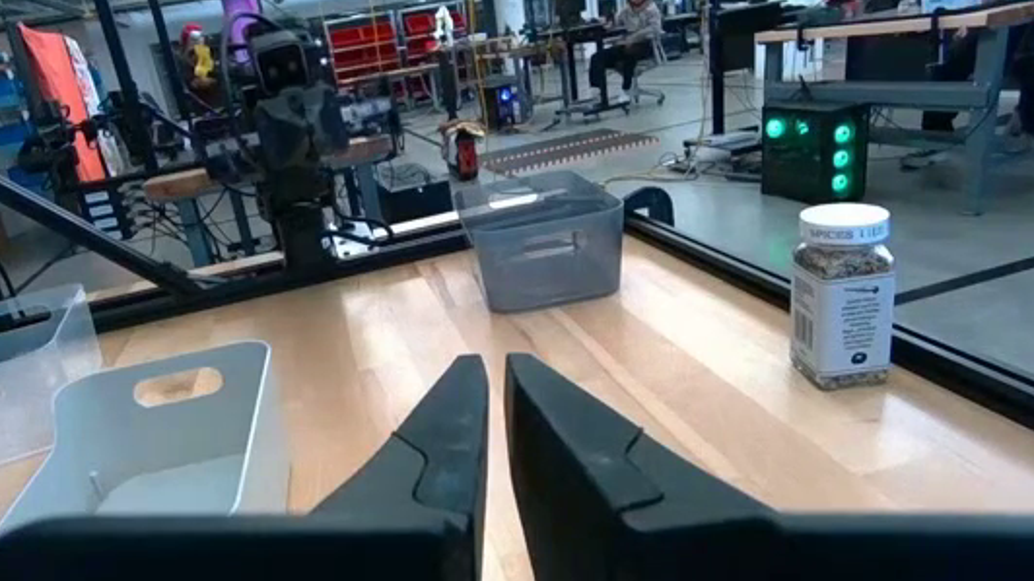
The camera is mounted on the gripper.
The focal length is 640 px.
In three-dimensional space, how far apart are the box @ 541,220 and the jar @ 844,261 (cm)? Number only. 28.4
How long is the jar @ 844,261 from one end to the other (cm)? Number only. 11.3
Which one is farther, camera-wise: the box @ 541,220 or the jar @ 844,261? box
